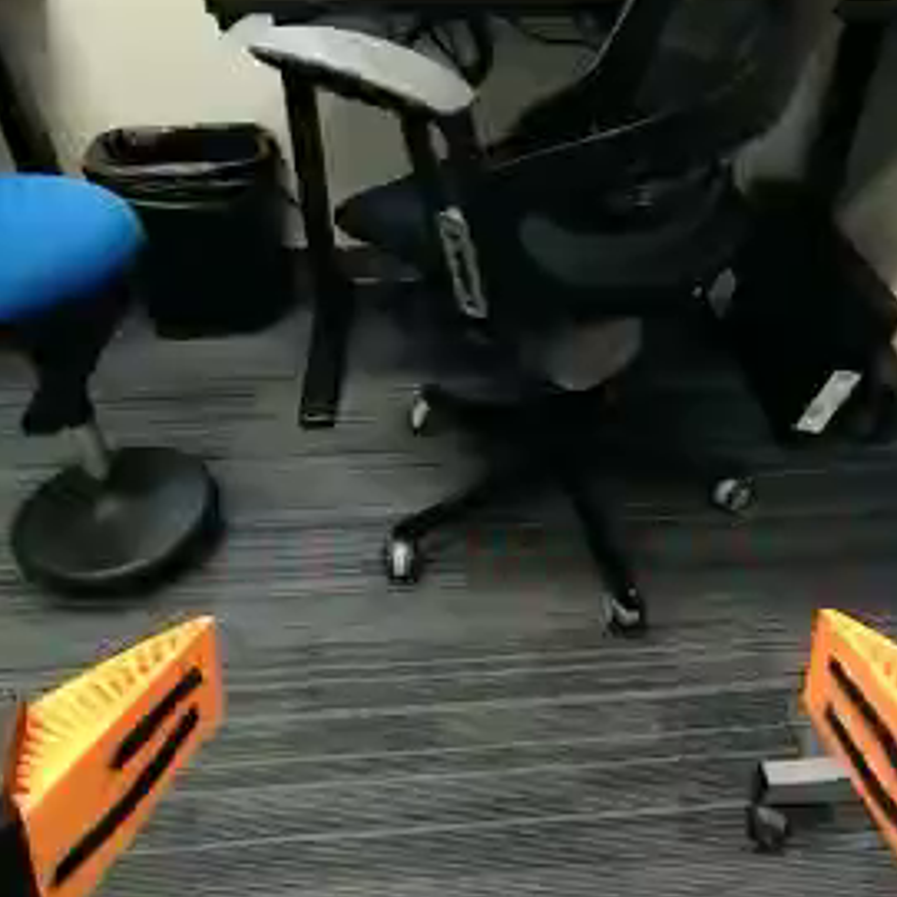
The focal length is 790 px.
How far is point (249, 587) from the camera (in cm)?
127.5
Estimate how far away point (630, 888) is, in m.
0.932
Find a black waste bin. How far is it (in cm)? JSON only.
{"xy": [196, 183], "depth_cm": 161.8}
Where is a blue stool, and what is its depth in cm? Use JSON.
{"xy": [14, 259], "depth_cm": 89.6}
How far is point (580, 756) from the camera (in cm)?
105.9
